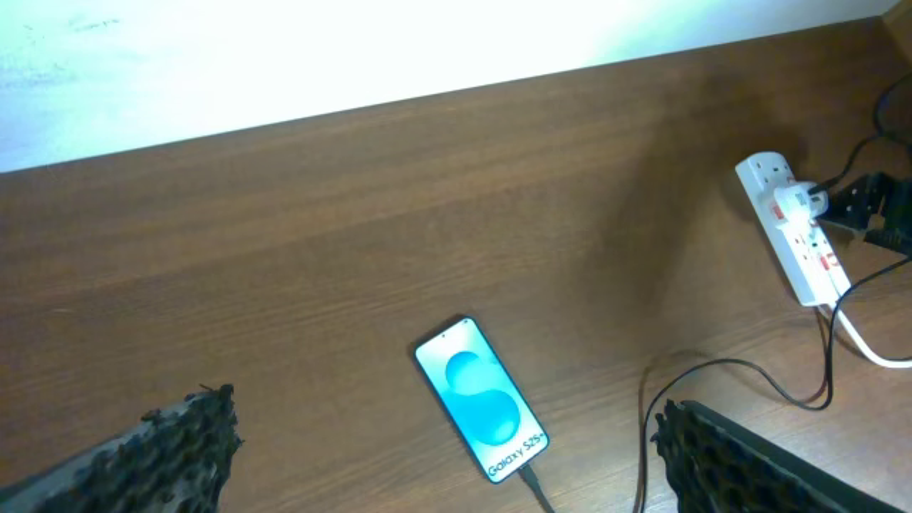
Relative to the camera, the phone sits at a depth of 477 mm.
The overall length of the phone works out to 157 mm.
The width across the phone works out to 74 mm.
